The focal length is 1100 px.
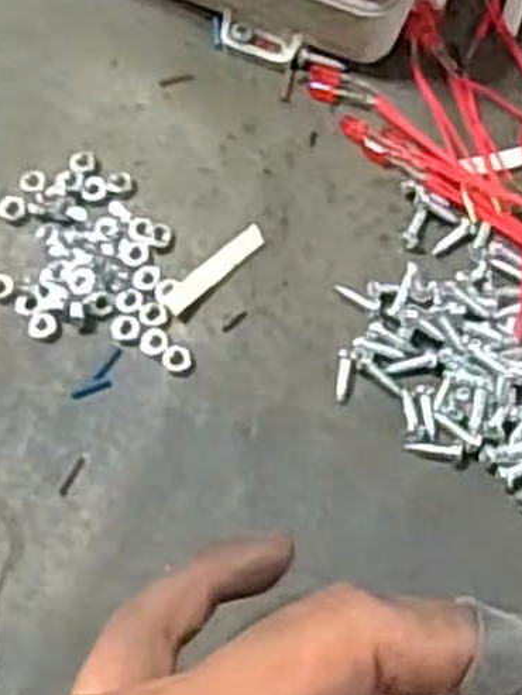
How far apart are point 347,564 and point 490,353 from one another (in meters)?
0.064

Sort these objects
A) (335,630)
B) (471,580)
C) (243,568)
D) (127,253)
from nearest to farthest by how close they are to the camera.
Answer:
(335,630) → (243,568) → (471,580) → (127,253)

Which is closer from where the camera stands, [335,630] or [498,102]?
[335,630]

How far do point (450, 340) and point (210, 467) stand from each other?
0.069 metres

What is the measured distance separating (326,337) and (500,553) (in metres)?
0.069

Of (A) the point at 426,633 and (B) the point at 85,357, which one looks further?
(B) the point at 85,357

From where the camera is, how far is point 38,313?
29.2cm

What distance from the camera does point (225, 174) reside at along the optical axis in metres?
0.309

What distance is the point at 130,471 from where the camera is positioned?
10.99 inches

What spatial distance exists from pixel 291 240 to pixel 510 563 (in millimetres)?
102

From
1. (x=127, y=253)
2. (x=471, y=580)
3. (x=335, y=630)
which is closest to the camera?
(x=335, y=630)

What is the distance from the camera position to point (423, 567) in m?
0.268

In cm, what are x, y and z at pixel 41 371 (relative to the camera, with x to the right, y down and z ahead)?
(-5.7, 0.6, 28.9)

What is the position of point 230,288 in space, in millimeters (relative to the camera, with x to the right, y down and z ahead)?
(-8, -16, 295)

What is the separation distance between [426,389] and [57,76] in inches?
5.66

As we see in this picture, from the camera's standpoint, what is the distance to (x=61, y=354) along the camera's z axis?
290 millimetres

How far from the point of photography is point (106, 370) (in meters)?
0.289

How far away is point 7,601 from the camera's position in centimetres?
26.7

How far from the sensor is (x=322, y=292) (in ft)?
0.971

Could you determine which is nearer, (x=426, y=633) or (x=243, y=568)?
(x=426, y=633)

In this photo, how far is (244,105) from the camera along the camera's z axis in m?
0.317

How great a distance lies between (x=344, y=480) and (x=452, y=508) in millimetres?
27

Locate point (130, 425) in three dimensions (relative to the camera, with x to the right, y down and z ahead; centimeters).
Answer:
(-3.3, 1.9, 28.3)
